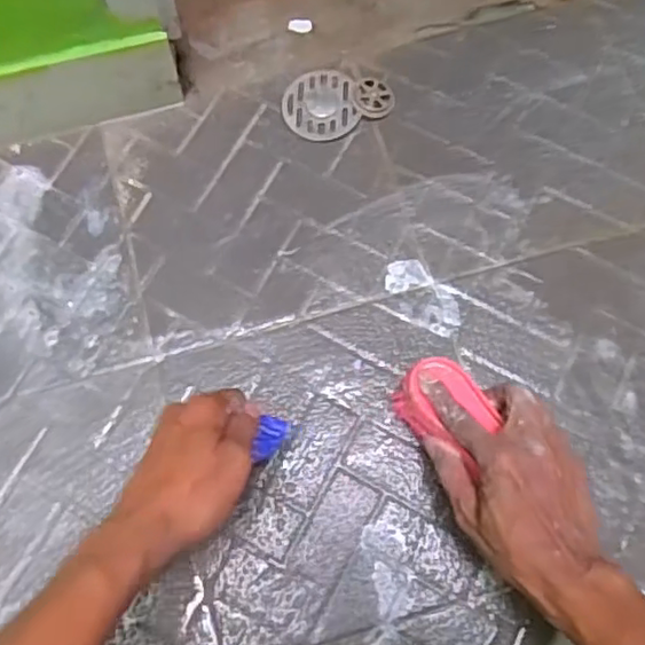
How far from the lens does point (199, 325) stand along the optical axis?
1.941 feet

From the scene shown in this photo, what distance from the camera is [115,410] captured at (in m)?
0.570

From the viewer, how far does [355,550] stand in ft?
1.773

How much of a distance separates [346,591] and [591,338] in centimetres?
28.7

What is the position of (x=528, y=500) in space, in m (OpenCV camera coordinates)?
(0.130, 0.112, 0.447)

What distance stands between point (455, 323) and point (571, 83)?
0.887 ft

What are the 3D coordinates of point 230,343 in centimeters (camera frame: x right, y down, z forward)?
(-7.8, 1.7, 58.7)

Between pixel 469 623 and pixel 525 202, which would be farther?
pixel 525 202

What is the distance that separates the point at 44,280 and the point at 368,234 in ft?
0.943

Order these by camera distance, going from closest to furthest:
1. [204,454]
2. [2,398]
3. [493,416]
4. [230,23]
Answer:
[204,454] → [493,416] → [2,398] → [230,23]

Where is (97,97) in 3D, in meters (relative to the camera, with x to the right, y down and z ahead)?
(-0.200, -0.200, 0.606)

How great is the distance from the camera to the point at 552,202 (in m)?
0.625

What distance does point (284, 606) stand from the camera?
0.524m

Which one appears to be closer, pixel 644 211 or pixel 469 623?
pixel 469 623

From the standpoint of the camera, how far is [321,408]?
568mm

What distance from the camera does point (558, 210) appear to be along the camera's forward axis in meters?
0.624

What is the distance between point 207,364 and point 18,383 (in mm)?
158

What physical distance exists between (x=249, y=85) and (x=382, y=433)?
13.86 inches

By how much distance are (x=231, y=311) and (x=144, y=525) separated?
244mm

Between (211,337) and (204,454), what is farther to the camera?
(211,337)

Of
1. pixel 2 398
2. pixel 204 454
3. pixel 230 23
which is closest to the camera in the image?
pixel 204 454

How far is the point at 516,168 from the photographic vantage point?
639 millimetres

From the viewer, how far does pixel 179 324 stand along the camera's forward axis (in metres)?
0.592
